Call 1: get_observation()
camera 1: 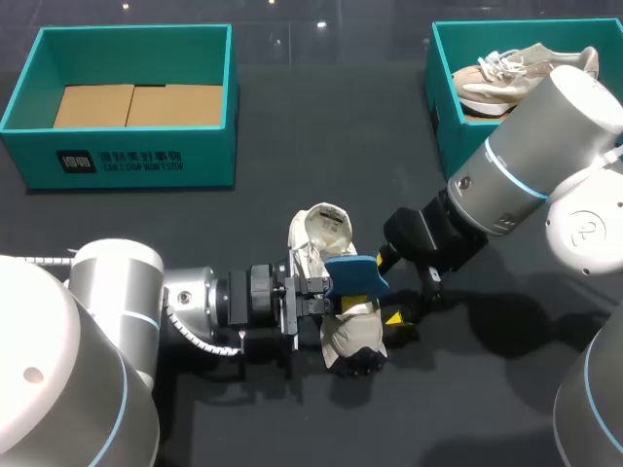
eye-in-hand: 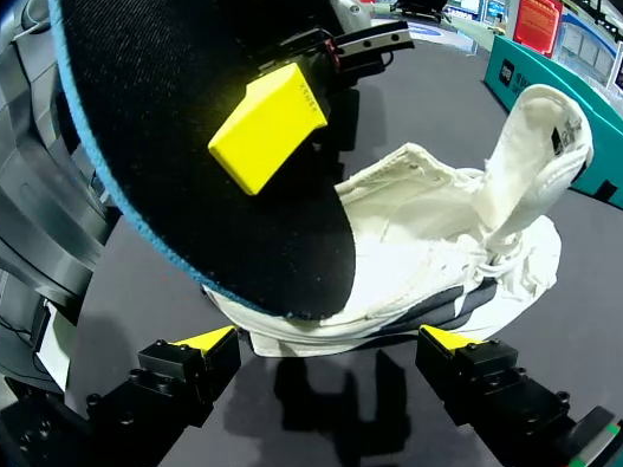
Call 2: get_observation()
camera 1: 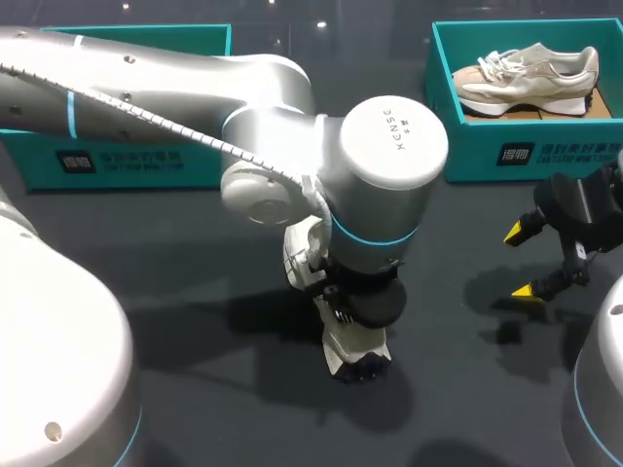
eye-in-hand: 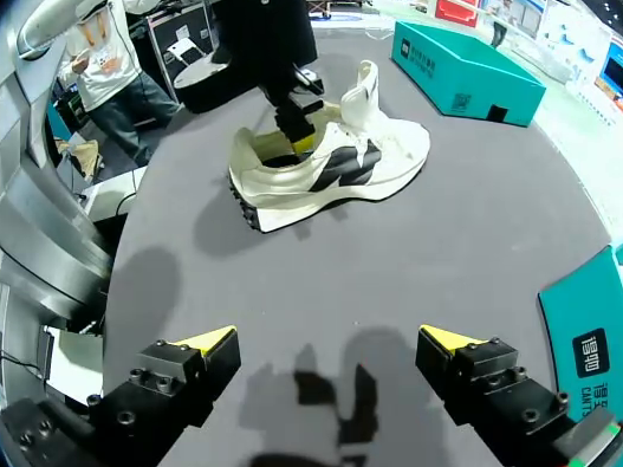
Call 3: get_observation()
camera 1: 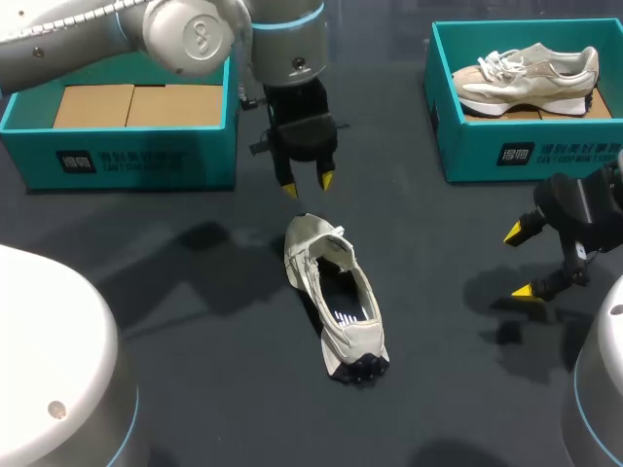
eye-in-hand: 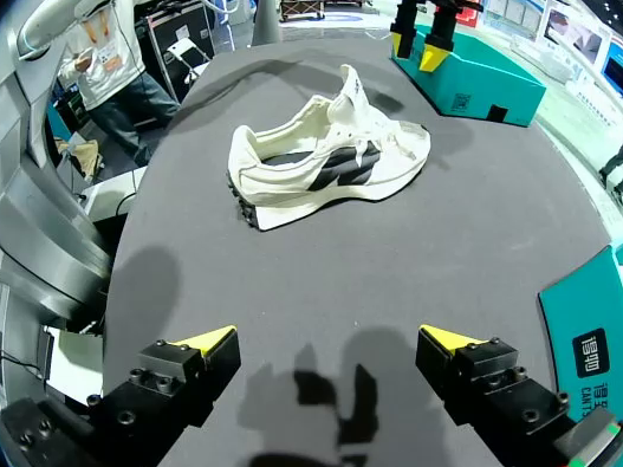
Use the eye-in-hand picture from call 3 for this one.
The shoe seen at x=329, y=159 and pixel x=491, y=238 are 9.7 inches apart.
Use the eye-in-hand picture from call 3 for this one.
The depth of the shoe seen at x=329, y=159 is 10.4 inches.
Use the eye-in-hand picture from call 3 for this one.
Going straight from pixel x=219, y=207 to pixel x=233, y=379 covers 9.0 inches.
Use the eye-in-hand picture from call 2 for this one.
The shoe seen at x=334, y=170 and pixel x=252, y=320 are 7.5 inches apart.
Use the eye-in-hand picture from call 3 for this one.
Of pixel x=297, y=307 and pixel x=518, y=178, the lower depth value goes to pixel x=297, y=307.
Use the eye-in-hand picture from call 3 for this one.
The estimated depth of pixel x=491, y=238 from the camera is 11.2 inches.
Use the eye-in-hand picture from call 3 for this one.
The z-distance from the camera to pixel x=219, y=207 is 13.5 inches.
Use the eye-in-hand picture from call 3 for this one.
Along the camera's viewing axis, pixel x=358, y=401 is 8.0 inches out.
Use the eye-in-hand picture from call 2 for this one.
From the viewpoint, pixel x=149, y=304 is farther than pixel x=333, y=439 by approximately 3.4 inches.
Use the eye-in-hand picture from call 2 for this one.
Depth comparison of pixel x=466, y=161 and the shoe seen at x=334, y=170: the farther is pixel x=466, y=161.
